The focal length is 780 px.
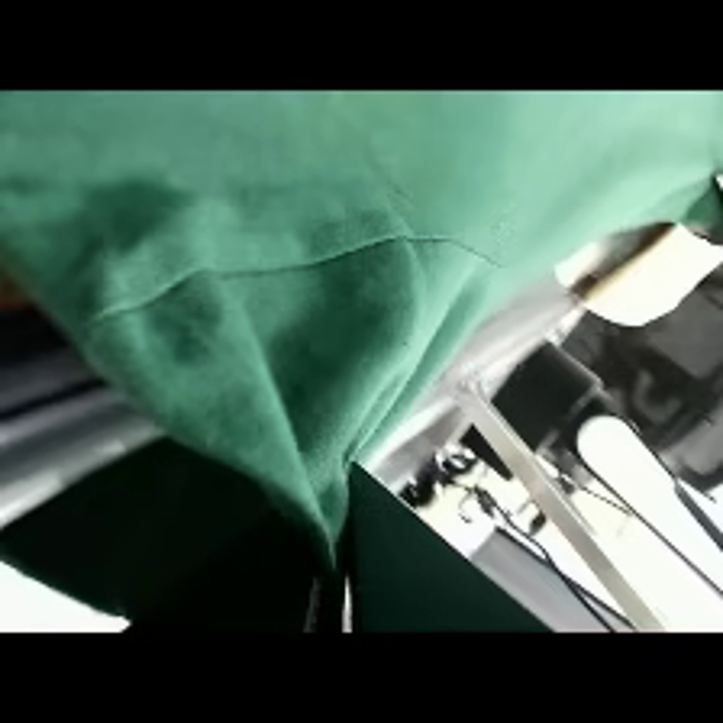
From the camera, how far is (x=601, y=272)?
2.956ft

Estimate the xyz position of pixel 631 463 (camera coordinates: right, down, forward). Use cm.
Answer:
(26.9, 8.2, 71.0)

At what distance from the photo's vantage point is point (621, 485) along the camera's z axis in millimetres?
716

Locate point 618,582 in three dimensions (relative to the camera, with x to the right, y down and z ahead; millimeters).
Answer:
(189, 141, 522)

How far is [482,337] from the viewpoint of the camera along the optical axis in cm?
64.9

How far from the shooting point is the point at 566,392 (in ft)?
2.374

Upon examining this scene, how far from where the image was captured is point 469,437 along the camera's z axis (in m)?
0.791

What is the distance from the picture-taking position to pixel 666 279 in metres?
0.909

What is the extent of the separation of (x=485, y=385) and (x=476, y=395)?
0.111 m

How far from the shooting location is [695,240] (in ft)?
2.852

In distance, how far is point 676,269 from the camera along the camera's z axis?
90.0 centimetres

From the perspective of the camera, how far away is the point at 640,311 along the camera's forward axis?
3.115ft

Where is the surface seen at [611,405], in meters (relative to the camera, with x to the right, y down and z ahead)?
(0.259, 0.029, 0.730)
